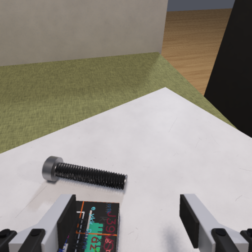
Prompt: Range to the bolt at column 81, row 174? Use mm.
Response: 229mm.

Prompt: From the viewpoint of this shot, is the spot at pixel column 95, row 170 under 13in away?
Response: Yes.

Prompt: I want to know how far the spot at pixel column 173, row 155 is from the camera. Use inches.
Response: 11in.

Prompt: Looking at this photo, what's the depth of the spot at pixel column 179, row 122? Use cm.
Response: 34cm.

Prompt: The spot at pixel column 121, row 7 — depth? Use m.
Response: 0.49m.

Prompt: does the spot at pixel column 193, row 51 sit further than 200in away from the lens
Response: No.

